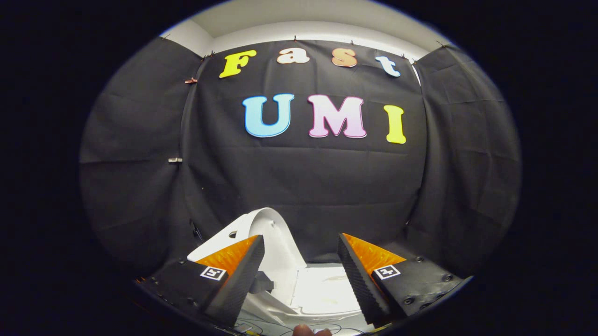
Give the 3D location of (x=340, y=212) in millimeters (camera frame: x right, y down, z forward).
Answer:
(244, 318, 927)

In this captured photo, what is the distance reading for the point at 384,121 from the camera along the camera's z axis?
84.6 cm

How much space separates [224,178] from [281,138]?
18.92 inches

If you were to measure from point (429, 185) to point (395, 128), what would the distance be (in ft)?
1.84

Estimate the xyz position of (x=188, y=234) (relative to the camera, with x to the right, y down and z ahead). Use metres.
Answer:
(-0.867, 0.556, 0.779)

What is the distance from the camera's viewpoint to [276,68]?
2.649 feet

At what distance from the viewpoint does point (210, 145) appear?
0.85 metres

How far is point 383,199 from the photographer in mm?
911

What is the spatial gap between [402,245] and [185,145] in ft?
6.61

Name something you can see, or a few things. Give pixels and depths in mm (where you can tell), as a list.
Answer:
- toilet lid (268,233)
- square black-and-white marker (213,273)
- booth wall (299,186): 897 mm

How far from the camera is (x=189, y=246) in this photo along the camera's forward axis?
0.74 m

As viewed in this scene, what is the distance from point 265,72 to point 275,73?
7.9cm

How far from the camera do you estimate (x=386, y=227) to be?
964 millimetres

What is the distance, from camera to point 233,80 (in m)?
0.80

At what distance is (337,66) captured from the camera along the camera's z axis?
814 millimetres
